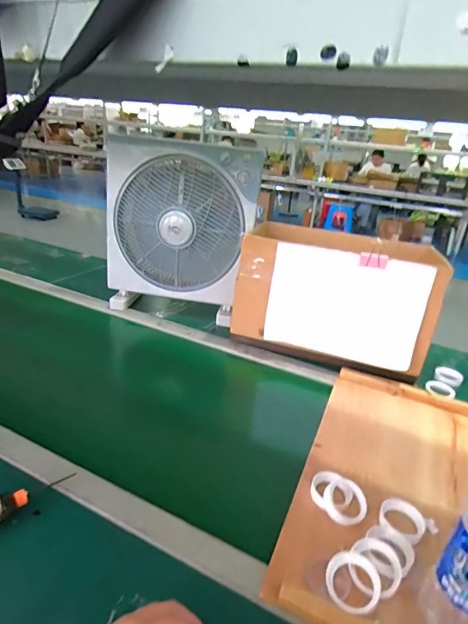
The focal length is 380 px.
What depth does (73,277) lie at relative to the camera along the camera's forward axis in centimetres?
120.9

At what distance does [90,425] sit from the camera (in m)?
1.114

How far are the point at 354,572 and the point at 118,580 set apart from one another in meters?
0.257

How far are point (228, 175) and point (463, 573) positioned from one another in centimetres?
82.7

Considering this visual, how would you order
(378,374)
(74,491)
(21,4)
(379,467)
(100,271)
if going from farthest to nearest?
(100,271) → (378,374) → (379,467) → (74,491) → (21,4)

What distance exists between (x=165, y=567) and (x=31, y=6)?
1.866 feet

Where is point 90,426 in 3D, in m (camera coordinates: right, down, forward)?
(-0.425, 0.337, 1.114)

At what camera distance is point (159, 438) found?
1.143 meters

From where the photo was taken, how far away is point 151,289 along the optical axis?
41.22 inches

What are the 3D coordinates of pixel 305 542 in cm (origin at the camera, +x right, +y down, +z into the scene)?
(8.5, 27.2, 44.6)

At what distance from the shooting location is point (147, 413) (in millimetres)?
1122

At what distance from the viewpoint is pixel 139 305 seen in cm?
106.2

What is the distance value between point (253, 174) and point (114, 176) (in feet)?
1.202

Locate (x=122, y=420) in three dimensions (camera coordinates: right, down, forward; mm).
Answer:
(-333, 324, 1124)

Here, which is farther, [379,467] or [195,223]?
[195,223]

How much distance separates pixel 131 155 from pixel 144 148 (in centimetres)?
3.6

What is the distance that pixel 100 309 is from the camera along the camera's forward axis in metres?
1.017

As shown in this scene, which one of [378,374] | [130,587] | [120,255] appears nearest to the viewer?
[130,587]

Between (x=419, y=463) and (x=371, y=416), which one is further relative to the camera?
(x=371, y=416)

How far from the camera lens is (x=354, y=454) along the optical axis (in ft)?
1.976

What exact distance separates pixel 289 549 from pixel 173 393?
0.701m

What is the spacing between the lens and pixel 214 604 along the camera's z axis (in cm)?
38.5
